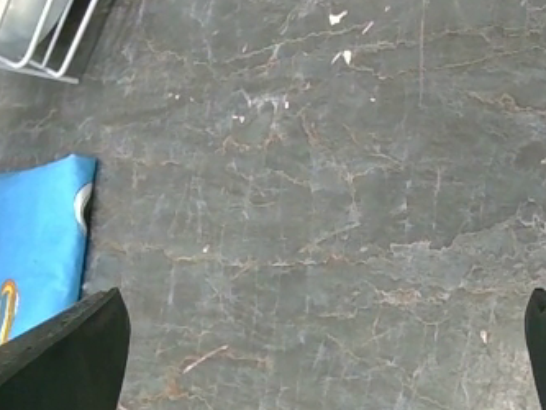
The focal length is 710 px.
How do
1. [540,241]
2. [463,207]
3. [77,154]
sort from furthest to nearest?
[77,154]
[463,207]
[540,241]

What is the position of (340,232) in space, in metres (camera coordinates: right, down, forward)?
(0.033, 0.013, 0.336)

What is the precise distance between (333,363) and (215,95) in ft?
0.579

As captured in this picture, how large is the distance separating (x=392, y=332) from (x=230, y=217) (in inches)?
4.73

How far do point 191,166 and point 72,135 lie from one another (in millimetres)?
127

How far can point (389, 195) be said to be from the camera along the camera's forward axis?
323mm

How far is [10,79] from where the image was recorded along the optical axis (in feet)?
1.898

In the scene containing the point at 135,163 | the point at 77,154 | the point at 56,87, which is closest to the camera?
the point at 135,163

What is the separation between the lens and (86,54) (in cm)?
51.7

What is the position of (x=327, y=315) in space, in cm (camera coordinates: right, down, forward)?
(2.6, 5.2, 33.0)

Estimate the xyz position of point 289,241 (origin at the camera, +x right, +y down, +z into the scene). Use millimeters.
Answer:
(9, 19, 356)

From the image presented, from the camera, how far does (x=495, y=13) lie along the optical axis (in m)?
0.309

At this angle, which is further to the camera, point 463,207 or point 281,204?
point 281,204

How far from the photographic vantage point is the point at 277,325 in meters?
0.347

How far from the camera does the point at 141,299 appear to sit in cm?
41.7

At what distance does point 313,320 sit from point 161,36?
0.227m

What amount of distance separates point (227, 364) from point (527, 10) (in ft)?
0.727

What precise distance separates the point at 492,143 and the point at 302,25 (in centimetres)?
13.8

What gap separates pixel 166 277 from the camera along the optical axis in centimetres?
40.8

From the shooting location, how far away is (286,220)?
0.360m

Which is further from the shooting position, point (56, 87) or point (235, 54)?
point (56, 87)

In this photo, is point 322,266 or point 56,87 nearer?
point 322,266

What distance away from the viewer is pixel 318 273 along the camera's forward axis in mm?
339
